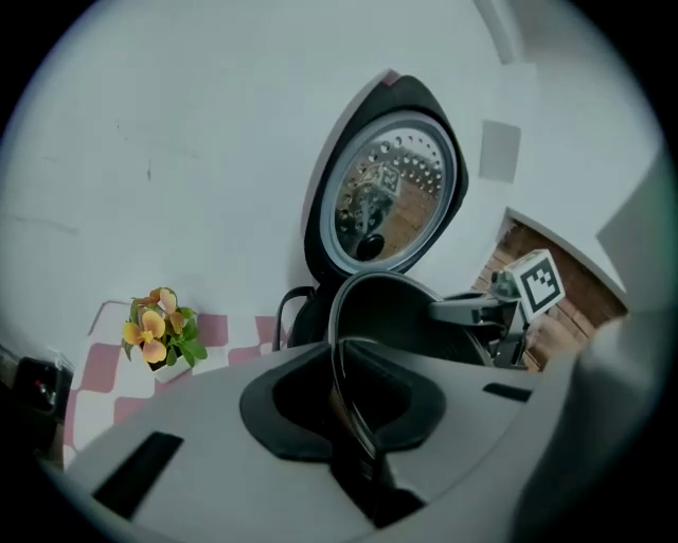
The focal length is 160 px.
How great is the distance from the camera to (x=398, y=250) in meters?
0.272

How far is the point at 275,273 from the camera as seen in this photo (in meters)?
0.314

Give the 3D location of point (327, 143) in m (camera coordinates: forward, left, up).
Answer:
(0.120, 0.007, 0.109)

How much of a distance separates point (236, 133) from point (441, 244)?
72.5cm

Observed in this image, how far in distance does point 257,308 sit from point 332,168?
0.331m

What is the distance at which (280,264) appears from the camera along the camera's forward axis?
308 millimetres

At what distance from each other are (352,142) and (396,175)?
0.078 m

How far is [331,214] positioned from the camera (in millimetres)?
164

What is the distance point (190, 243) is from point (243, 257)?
0.306ft

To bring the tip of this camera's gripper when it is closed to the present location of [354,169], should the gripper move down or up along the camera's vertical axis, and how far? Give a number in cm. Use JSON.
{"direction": "up", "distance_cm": 15.0}

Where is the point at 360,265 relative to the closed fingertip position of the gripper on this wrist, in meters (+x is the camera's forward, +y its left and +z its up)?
(0.136, -0.031, 0.056)

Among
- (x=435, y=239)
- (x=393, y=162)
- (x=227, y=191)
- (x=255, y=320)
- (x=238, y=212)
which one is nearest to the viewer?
(x=393, y=162)

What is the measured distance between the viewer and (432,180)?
19.3 centimetres

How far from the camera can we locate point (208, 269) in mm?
241

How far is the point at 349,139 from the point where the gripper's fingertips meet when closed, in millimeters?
160

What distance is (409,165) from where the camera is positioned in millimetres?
164

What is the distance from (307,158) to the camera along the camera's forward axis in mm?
222

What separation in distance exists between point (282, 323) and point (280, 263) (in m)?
0.162

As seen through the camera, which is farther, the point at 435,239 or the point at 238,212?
the point at 435,239

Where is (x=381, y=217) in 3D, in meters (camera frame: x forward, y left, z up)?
(0.204, -0.062, 0.067)

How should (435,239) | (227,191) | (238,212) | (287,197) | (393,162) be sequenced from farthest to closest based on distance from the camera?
(435,239)
(287,197)
(238,212)
(227,191)
(393,162)

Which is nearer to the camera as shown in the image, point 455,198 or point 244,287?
point 455,198

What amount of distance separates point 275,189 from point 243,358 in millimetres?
312

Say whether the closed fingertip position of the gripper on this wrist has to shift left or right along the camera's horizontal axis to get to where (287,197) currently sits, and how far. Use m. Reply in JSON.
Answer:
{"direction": "left", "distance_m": 0.087}

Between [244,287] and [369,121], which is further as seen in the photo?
[244,287]

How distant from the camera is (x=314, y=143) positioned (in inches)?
8.38

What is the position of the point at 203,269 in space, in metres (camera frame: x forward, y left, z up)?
(0.237, 0.235, -0.004)
